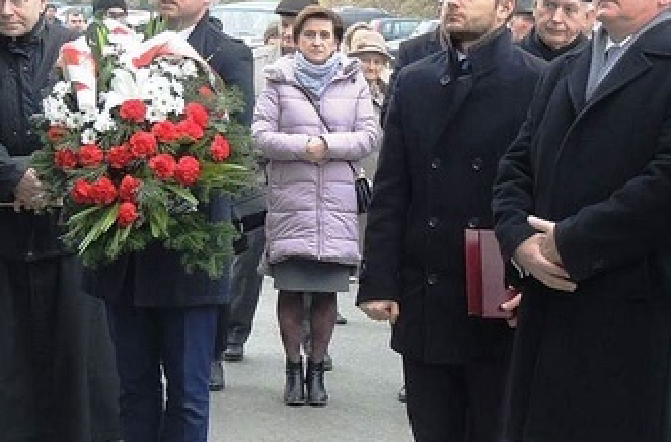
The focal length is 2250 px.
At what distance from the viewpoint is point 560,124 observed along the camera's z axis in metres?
6.54

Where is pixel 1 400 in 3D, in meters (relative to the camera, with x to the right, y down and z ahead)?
(-1.35, 0.73, 9.15)

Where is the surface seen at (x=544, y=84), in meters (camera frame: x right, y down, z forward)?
(0.62, -0.41, 6.72)

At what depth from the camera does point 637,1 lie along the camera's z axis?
6448 mm

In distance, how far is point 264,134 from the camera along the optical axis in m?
12.3

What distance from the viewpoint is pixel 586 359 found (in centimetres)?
639

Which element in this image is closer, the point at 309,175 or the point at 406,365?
the point at 406,365

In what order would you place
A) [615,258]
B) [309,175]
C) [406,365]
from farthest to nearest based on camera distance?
[309,175] > [406,365] > [615,258]

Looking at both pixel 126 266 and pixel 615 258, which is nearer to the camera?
pixel 615 258

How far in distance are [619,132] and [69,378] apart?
11.4 ft

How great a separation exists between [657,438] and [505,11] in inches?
66.0

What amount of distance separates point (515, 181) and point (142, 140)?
73.8 inches

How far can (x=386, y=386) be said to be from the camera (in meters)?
12.9

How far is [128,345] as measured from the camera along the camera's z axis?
844 cm

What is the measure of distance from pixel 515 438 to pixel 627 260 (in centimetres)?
67

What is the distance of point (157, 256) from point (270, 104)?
425 cm

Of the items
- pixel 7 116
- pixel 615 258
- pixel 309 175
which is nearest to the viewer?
pixel 615 258

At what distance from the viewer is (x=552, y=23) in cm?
896

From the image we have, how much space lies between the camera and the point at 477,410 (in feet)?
23.7

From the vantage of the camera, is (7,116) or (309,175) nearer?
(7,116)

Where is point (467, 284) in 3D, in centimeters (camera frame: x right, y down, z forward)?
(41, 20, 706)

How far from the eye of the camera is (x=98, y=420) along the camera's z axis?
930cm

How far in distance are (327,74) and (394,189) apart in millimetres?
4999
